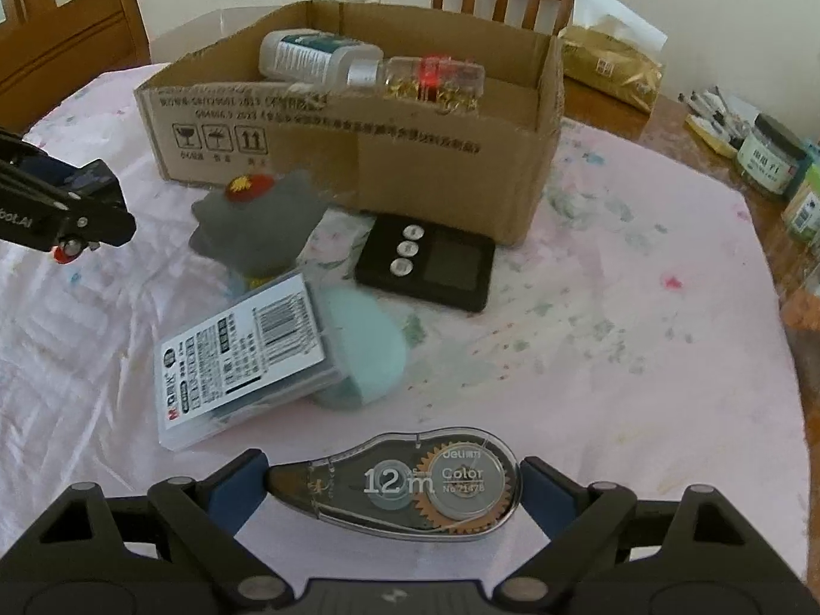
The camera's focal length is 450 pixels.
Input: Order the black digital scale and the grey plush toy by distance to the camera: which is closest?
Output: the grey plush toy
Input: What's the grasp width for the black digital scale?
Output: 6.9 centimeters
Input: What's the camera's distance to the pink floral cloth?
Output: 21.9 centimeters
